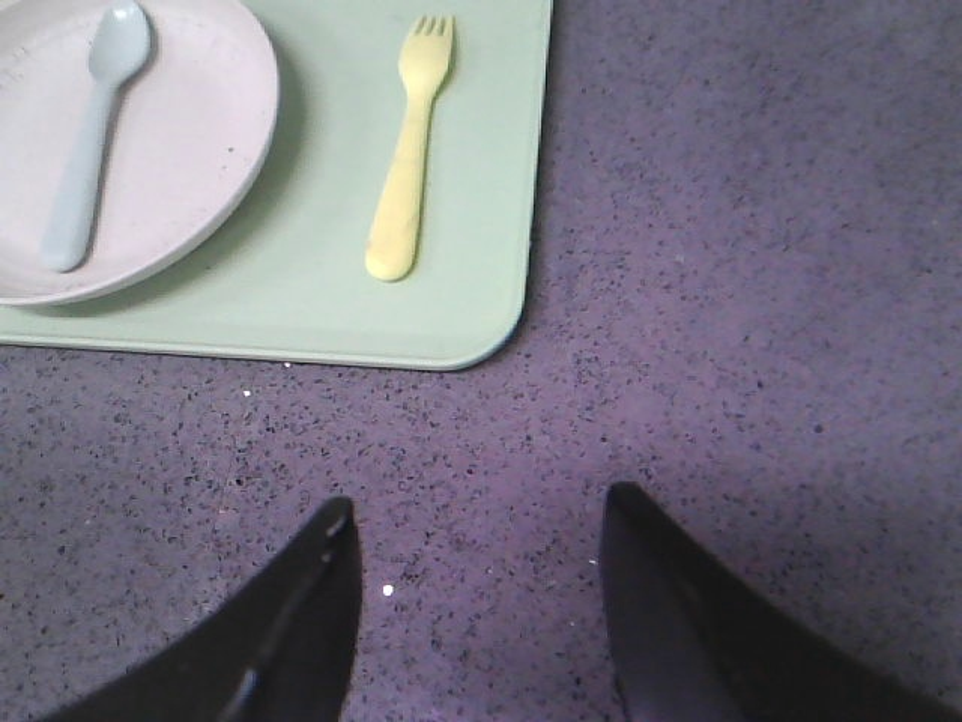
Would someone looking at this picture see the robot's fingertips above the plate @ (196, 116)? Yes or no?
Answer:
No.
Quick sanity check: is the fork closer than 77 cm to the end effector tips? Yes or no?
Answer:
Yes.
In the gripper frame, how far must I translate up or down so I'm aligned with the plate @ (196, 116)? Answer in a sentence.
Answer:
In the gripper frame, the plate @ (196, 116)'s up/down displacement from the approach line is 4.6 cm up.
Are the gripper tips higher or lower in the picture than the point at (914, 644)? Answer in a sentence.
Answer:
The gripper tips are higher in the picture.
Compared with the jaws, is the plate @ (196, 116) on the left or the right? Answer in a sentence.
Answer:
From the hand's current position, the plate @ (196, 116) is to the left.
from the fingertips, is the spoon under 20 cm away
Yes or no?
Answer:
No.
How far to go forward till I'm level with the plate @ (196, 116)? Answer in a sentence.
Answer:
Projected onto the approach axis, the distance from the fingertips to the plate @ (196, 116) comes to 29.8 cm.
